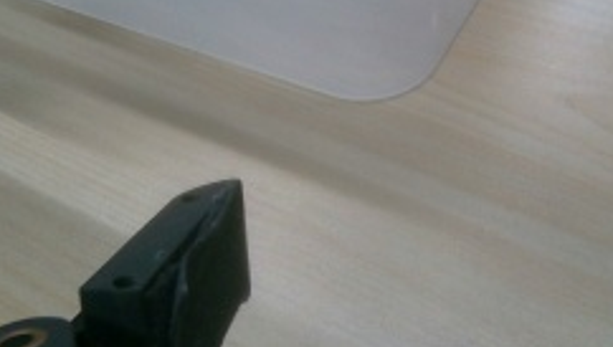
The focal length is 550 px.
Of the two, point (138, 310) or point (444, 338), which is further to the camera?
point (444, 338)

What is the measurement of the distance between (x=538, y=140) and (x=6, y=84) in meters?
0.20

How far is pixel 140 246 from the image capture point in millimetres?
78

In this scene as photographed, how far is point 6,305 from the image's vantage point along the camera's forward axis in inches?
6.86

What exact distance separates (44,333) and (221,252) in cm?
2.7

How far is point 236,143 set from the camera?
196 mm

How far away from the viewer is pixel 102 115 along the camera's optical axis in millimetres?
215

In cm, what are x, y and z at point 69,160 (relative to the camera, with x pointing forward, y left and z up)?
(20.5, 8.1, 0.4)

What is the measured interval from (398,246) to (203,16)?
13.8cm

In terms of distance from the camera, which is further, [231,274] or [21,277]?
[21,277]

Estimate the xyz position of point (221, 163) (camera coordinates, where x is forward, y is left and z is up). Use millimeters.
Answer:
(192, 28, 3)

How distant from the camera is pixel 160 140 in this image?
0.20 m

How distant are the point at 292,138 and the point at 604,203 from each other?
10.4cm

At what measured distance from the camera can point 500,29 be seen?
0.21m

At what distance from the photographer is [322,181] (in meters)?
0.18

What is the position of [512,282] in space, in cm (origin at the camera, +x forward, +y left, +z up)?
(14.8, -5.8, -3.1)

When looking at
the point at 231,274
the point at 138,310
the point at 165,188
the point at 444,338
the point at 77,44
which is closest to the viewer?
the point at 138,310

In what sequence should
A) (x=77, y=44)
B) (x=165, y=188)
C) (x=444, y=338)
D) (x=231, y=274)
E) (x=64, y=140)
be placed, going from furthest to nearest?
(x=77, y=44)
(x=64, y=140)
(x=165, y=188)
(x=444, y=338)
(x=231, y=274)

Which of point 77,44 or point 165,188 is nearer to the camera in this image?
point 165,188

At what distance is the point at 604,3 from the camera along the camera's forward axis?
208 mm

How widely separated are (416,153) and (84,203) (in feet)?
0.36

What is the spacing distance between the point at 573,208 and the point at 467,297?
0.146 feet

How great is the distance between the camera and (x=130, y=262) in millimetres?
74
